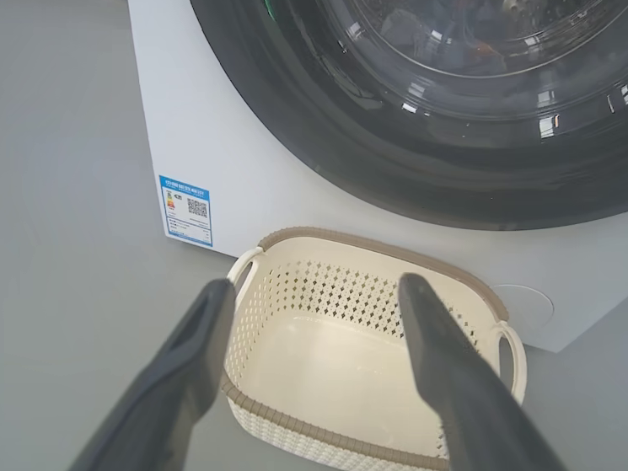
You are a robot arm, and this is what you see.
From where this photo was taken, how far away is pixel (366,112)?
355 mm

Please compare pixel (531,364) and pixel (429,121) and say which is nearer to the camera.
Pixel (429,121)

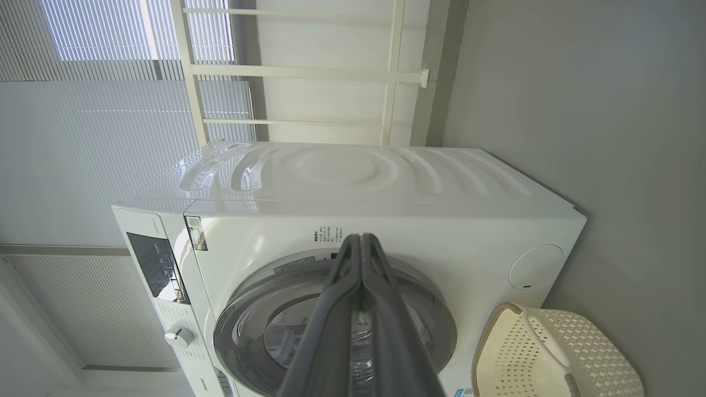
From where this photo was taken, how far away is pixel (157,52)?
1066 mm

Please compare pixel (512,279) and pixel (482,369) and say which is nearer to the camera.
Pixel (512,279)

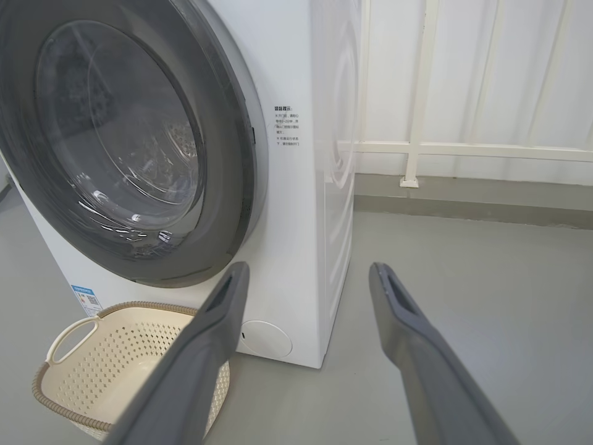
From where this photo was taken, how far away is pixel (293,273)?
469 mm

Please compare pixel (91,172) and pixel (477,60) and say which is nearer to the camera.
Pixel (91,172)

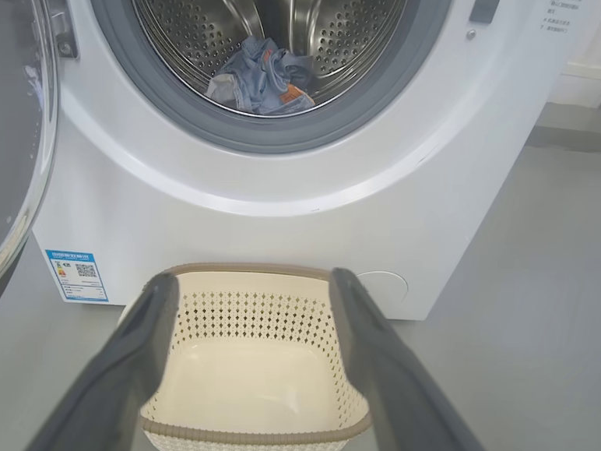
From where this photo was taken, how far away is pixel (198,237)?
527 mm

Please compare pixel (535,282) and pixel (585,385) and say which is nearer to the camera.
Pixel (585,385)

